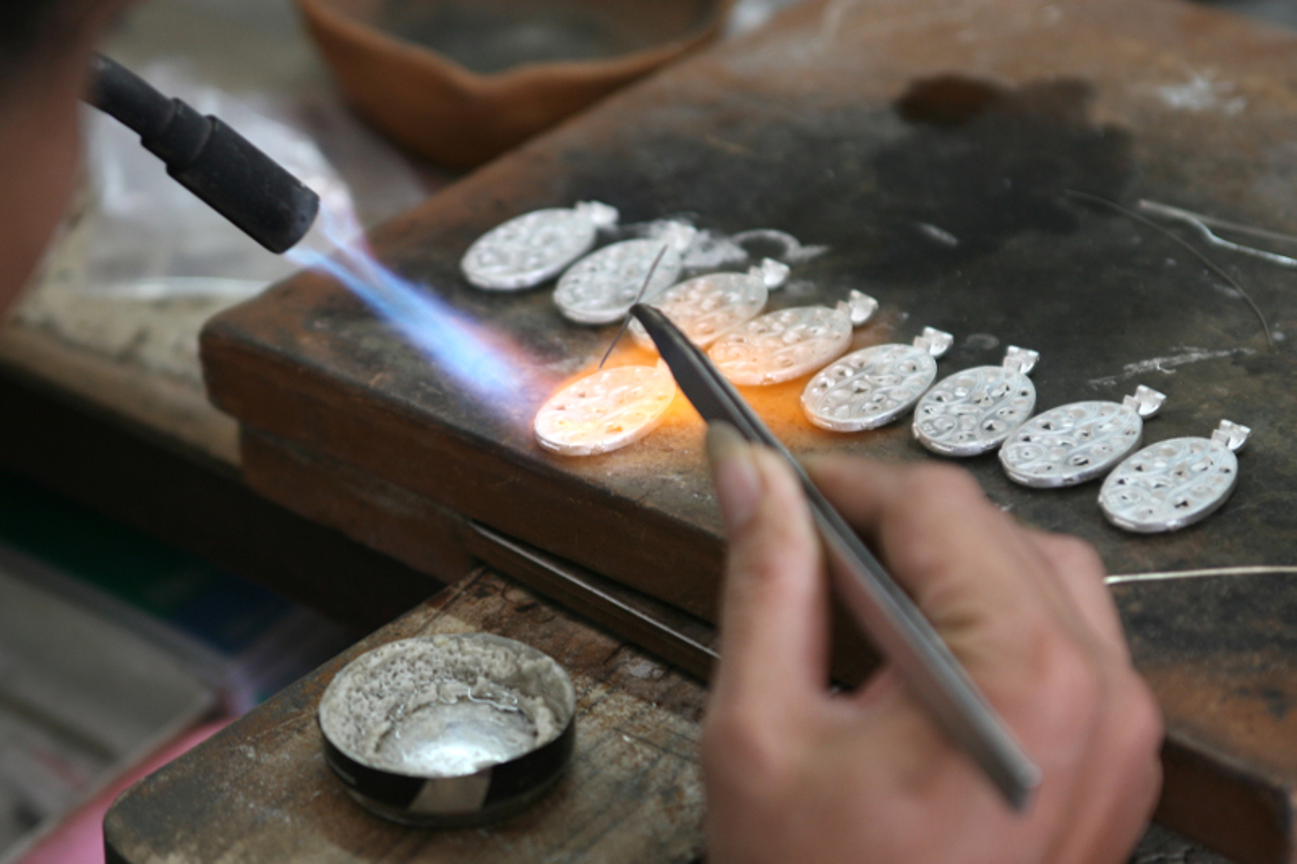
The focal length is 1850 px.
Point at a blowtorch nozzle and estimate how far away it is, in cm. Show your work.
Pixel: (209, 159)
Edges: (93, 70), (307, 230)
Apparent span = √((307 - 93)² + (230 - 70)²) = 267 px
Real span ≈ 7.2 cm
Depth = focal length · real span / apparent span = 1850 · 7.2 / 267 = 49.9 cm
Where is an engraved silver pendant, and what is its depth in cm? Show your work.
Pixel: (788, 341)
Edges: (717, 367), (877, 307)
Apparent span = √((877 - 717)² + (367 - 307)²) = 171 px
Real span ≈ 5.1 cm
Depth = focal length · real span / apparent span = 1850 · 5.1 / 171 = 55.2 cm
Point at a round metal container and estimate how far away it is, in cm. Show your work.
Pixel: (449, 728)
Edges: (323, 735), (573, 718)
Apparent span = √((573 - 323)² + (735 - 718)²) = 251 px
Real span ≈ 6.1 cm
Depth = focal length · real span / apparent span = 1850 · 6.1 / 251 = 45.0 cm
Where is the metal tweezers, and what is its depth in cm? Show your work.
Pixel: (864, 581)
Edges: (641, 303), (1030, 795)
Apparent span = √((1030 - 641)² + (795 - 303)²) = 627 px
Real span ≈ 12.8 cm
Depth = focal length · real span / apparent span = 1850 · 12.8 / 627 = 37.8 cm
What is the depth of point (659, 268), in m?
0.595
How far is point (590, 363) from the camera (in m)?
0.555
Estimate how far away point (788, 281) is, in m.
0.594
